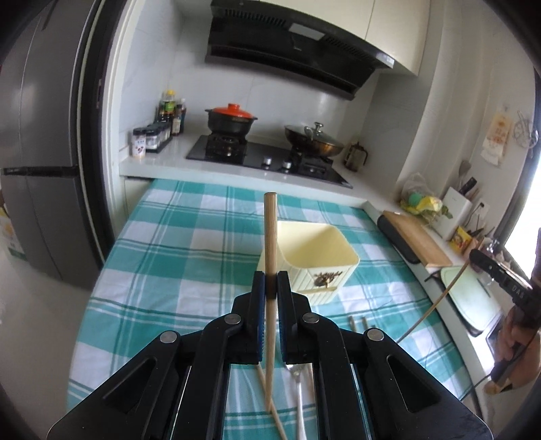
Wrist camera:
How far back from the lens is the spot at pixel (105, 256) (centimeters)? 74.2 cm
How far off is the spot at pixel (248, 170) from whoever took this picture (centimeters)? 78.2 cm
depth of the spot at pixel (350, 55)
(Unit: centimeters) 76.8 cm
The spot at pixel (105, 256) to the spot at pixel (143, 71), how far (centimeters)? 81.9 cm
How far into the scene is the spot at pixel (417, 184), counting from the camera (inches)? 34.9 in
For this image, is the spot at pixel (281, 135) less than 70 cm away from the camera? No
